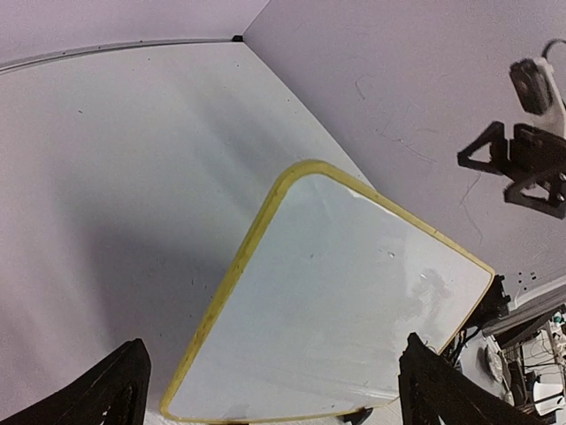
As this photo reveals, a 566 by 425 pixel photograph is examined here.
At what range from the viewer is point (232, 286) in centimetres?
14.8

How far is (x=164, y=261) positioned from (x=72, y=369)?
0.432 feet

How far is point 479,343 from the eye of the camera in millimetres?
638

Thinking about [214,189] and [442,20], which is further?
[442,20]

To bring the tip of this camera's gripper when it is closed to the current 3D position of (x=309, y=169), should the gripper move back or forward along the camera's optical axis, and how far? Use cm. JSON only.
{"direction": "forward", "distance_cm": 4.4}

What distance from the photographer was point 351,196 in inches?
5.99

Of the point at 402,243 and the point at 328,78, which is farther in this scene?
the point at 328,78

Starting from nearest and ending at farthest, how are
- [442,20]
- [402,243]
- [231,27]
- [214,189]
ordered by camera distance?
[402,243] < [214,189] < [442,20] < [231,27]

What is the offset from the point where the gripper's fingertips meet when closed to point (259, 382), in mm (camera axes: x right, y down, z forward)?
(-11, 72, 95)

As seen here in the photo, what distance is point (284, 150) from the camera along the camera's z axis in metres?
0.50

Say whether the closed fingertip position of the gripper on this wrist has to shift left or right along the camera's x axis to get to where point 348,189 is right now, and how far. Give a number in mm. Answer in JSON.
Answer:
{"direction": "right", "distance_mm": 37}

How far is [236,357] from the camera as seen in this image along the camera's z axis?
16.9cm

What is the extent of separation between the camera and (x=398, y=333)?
22.4 centimetres

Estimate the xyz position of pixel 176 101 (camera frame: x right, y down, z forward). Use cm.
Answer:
(-13.9, -14.9, 39.2)

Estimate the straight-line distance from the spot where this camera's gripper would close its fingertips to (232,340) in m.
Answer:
0.08

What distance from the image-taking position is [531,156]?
24.4 centimetres

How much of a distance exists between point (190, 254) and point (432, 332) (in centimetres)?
25.3

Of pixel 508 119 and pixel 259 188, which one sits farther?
pixel 508 119

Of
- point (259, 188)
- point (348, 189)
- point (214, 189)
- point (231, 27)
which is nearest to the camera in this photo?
point (348, 189)

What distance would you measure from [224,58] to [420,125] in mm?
431

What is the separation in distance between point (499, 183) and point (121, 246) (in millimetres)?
707

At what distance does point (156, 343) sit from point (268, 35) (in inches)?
26.75

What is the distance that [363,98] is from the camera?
616mm

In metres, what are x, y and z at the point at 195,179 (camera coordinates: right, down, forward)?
(-0.094, -0.032, 0.344)

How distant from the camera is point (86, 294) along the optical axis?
20.6 cm

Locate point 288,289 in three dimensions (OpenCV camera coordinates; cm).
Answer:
(0.7, 4.5, 16.1)

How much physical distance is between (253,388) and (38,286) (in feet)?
0.60
